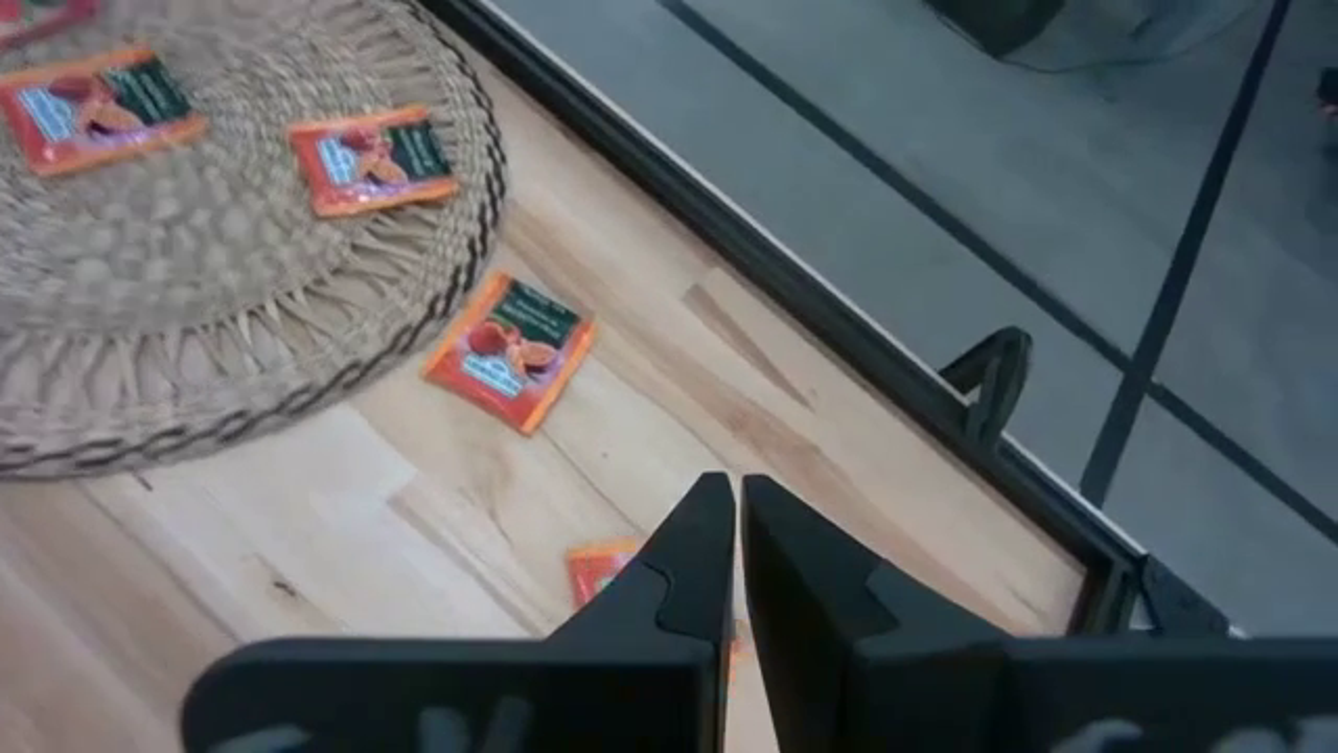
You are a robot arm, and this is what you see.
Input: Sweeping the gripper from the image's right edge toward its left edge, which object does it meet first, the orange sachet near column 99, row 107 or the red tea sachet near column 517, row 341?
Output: the red tea sachet
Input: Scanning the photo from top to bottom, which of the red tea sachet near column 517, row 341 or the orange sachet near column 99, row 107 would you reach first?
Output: the orange sachet
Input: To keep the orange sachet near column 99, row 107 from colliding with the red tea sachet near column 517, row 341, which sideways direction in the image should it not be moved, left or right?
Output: right
